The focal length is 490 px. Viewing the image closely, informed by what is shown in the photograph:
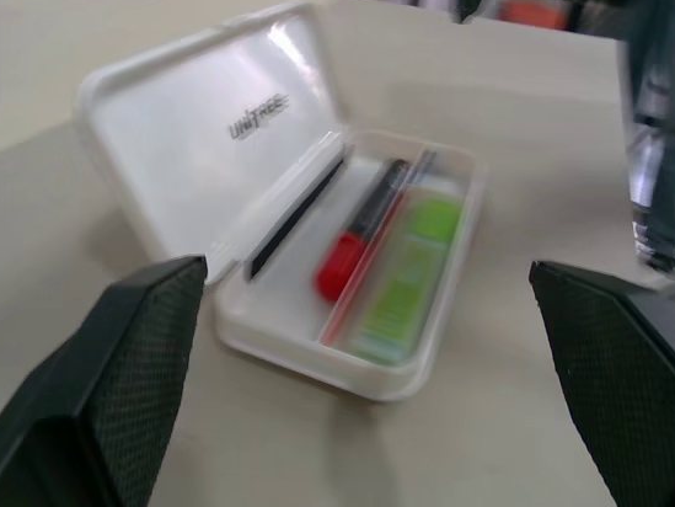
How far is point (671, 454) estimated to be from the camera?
0.062m

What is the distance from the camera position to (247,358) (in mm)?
192

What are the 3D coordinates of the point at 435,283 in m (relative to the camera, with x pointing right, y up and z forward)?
(0.046, -0.014, 0.229)

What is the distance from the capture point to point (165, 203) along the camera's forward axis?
18.1cm

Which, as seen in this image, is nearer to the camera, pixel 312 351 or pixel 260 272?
pixel 312 351

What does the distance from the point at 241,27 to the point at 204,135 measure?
0.205 feet

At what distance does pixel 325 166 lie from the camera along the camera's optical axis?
0.287 m

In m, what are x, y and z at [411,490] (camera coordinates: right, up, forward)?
(0.023, -0.075, 0.154)

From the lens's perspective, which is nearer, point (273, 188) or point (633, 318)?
point (633, 318)

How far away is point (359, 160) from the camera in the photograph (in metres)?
0.316

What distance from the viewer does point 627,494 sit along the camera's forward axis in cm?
7.0

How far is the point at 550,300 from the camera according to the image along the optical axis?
9.6 centimetres

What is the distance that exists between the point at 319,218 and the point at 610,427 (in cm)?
20.4

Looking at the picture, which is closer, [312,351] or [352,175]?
[312,351]

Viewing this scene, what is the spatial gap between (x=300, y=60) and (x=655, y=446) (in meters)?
0.267

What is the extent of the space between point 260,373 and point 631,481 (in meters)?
0.139

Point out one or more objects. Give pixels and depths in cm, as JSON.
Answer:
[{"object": "red marker", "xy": [363, 233], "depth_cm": 23.7}]

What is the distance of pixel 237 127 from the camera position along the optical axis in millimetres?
227
